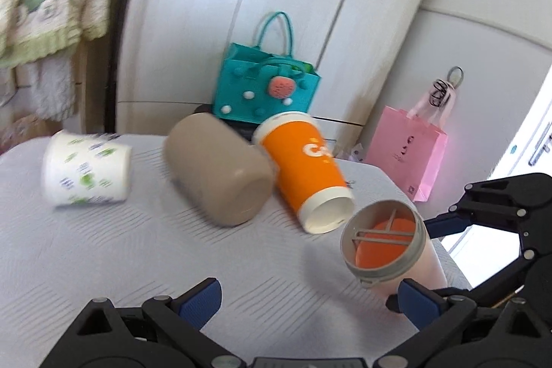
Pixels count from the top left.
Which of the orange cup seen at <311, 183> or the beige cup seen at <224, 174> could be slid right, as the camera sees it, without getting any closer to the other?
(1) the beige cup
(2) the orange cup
2
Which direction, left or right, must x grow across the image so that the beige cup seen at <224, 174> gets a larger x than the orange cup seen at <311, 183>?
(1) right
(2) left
2
